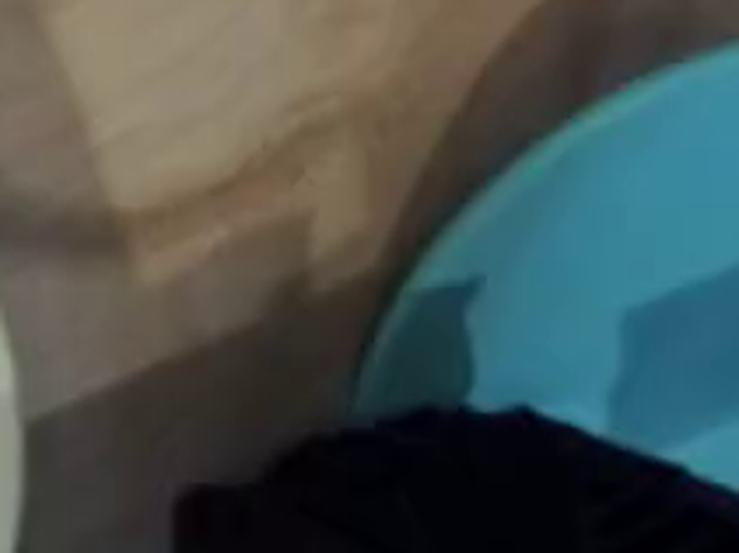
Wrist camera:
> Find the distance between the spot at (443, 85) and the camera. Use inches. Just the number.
7
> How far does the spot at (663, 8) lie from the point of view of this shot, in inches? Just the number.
9
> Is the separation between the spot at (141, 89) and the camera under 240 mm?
yes
